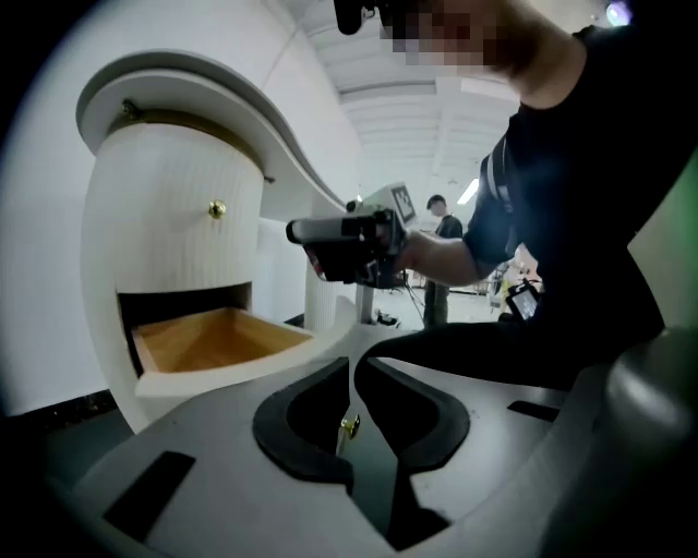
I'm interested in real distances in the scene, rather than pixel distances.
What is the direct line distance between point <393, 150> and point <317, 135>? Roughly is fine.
1.9 m
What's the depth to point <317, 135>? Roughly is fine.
1.2 m
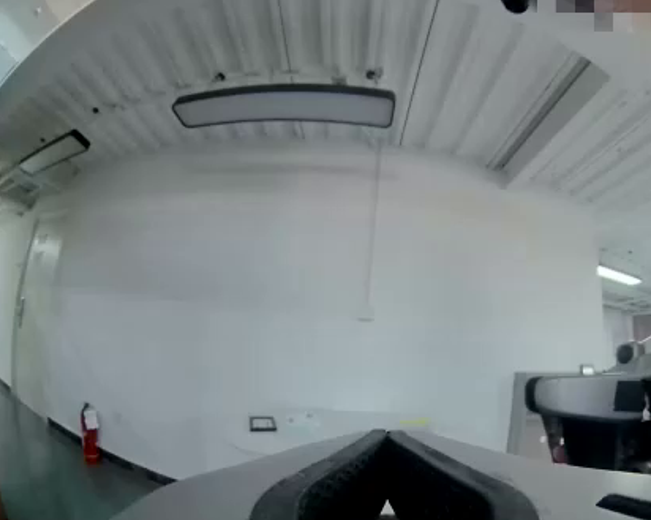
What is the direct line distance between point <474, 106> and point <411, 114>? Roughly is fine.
0.4 m
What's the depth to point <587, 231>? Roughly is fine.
1.3 m
